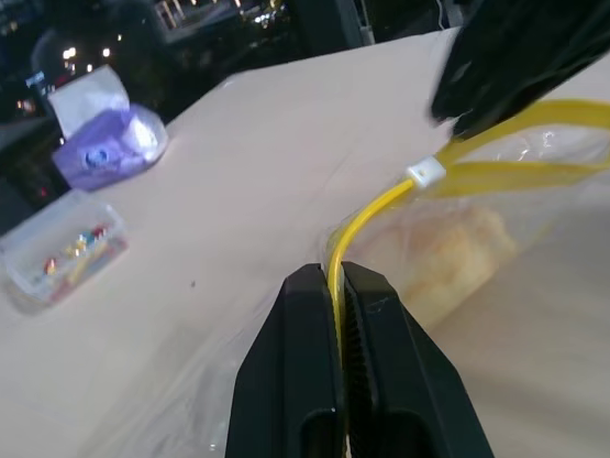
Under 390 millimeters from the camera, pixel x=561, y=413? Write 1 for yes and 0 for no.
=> 1
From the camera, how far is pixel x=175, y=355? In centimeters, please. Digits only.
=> 26
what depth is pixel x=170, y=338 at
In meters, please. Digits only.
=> 0.27
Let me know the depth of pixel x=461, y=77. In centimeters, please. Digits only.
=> 10
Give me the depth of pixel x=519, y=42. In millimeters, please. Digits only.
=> 95
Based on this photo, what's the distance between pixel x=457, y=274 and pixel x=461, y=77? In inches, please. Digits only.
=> 5
